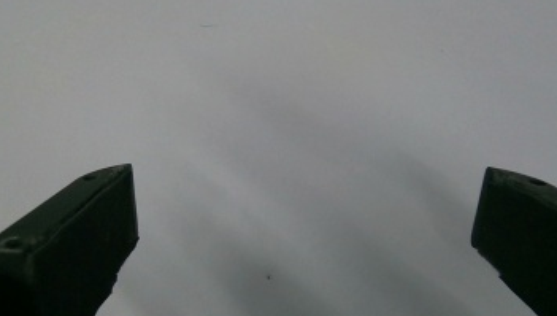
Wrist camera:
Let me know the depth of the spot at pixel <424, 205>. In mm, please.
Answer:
Looks like 134 mm.
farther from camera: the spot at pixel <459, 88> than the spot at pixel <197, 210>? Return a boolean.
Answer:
True
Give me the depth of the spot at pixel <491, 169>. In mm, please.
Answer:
I'd estimate 84 mm.
